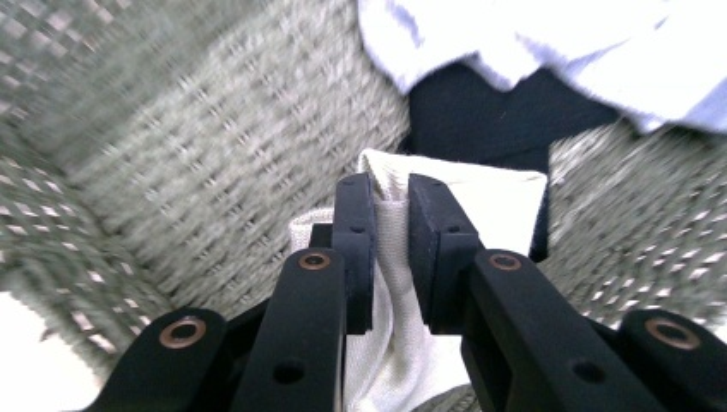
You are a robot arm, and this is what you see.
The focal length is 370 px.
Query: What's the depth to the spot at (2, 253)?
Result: 12.1 cm
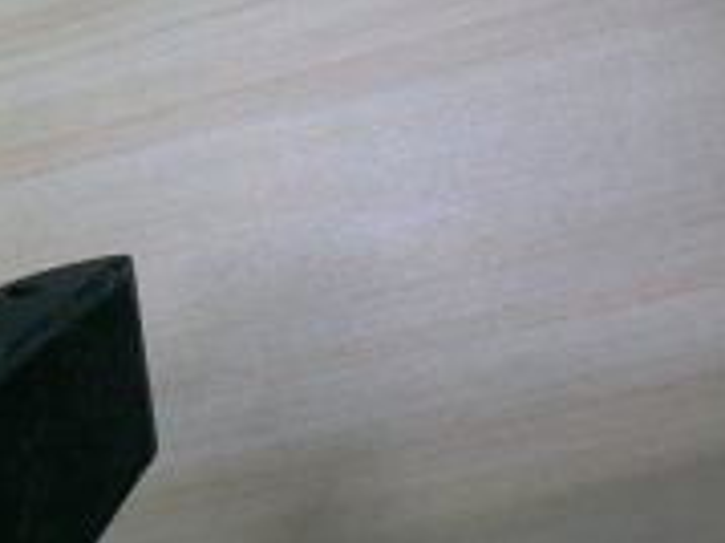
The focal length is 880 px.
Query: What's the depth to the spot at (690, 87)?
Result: 12.3 cm
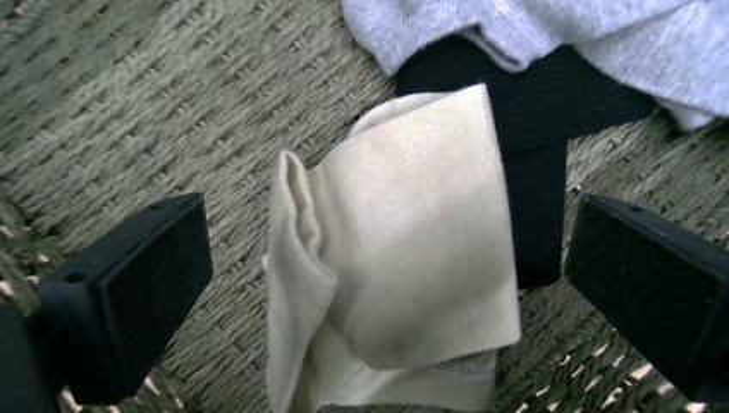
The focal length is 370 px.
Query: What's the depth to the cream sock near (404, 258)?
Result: 12.2 cm
